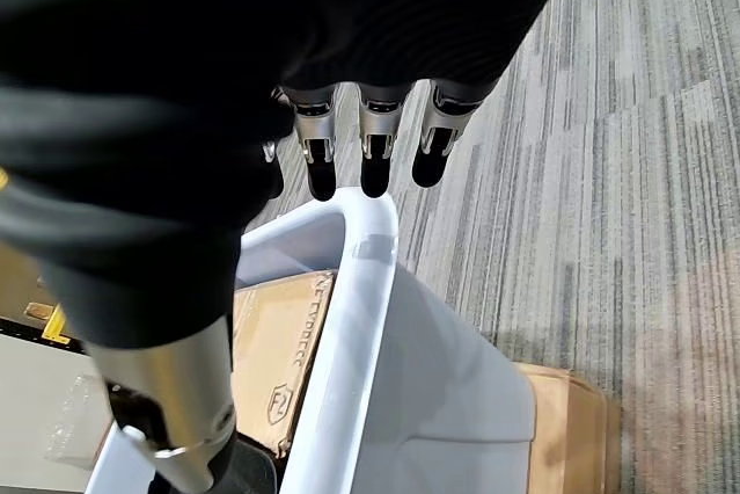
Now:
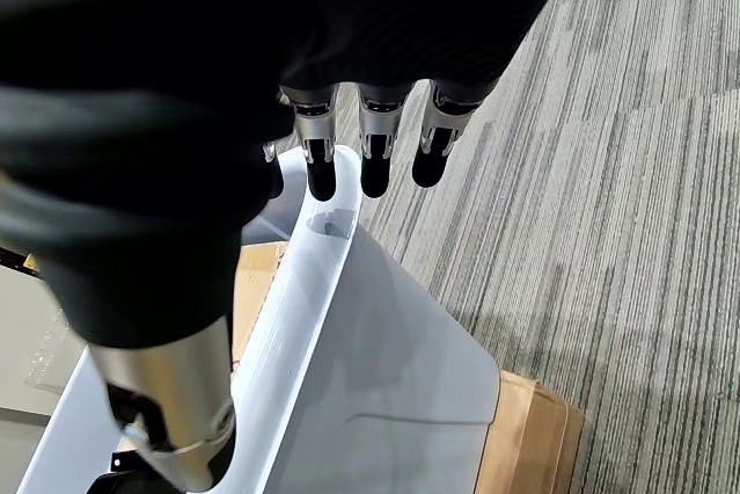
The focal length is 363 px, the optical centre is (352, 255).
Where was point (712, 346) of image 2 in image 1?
[731, 317]
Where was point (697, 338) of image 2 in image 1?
[715, 312]
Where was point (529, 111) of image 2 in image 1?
[513, 130]
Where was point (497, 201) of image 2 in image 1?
[497, 213]
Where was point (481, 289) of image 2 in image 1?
[496, 298]
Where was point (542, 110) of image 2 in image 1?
[525, 127]
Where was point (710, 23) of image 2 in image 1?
[666, 29]
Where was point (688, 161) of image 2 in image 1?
[671, 152]
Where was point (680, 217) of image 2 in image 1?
[674, 203]
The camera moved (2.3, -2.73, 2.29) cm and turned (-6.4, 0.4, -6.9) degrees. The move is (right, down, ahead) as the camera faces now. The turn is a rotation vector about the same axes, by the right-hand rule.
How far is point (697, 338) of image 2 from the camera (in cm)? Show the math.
Same point in image 1: (715, 312)
Lens distortion: small
Without the rotation = (715, 312) rotated by (6.4, -0.4, 6.9) degrees = (697, 313)
Shift in y = 313 − 338 = -25 px
Pixels from centre = 313 − 255 = 58 px
Depth = (focal length × move down − pixels from centre × move ahead) / shift = (363 × (-2.73) − 58 × 2.29) / (-25) = (-990.99 − 132.82) / (-25) = -1123.81 / (-25) = 45.0 cm
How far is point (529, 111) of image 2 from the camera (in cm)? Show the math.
Same point in image 1: (513, 130)
Lens distortion: small
Without the rotation = (513, 130) rotated by (6.4, -0.4, 6.9) degrees = (534, 105)
Shift in y = 105 − 111 = -6 px, too small to triangulate
Depth by eye ≈ 78.2 cm
